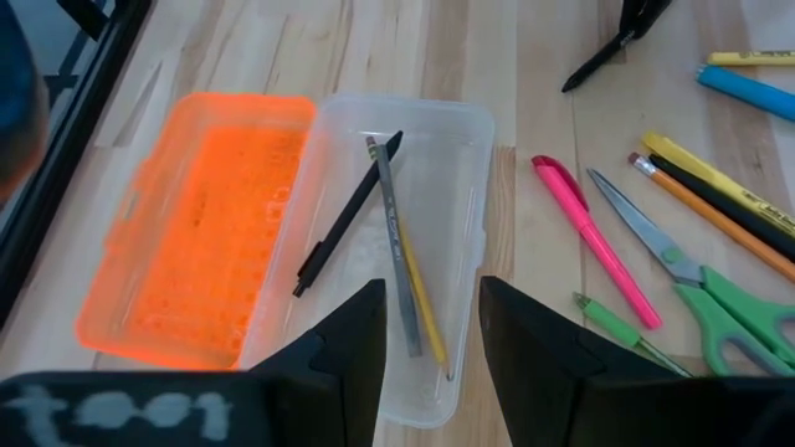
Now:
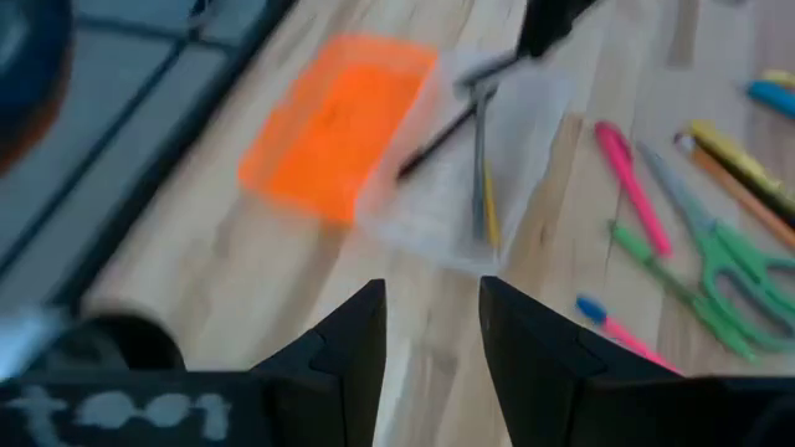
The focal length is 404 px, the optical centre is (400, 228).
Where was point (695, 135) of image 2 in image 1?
[650, 154]
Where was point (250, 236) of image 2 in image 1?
hidden
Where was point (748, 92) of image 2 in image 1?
[698, 80]
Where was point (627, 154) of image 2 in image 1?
[577, 193]
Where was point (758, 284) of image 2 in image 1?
[775, 353]
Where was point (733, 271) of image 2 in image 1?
[743, 339]
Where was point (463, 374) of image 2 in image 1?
out of view
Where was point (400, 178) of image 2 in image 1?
[300, 288]
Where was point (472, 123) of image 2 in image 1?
[379, 192]
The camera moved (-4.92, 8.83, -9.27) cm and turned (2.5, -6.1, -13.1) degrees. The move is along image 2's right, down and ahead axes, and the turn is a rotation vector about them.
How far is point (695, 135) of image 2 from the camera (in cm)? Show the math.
In image 1: (650, 154)
Lens distortion: small
Corrected for the turn = (650, 154) rotated by (-2.5, 6.1, 13.1) degrees = (722, 235)
Shift in y = 235 - 135 = 100 px
Pixels from centre = 235 - 228 = 7 px
Depth = (focal length * move down - pixels from centre * move ahead) / shift = (404 * 8.83 - 7 * (-9.27)) / 100 = (3567.32 - (-64.89)) / 100 = 3632.21 / 100 = 36.3 cm
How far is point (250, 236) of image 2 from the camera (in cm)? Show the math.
In image 1: hidden, so can't triangulate
Depth: about 39.0 cm
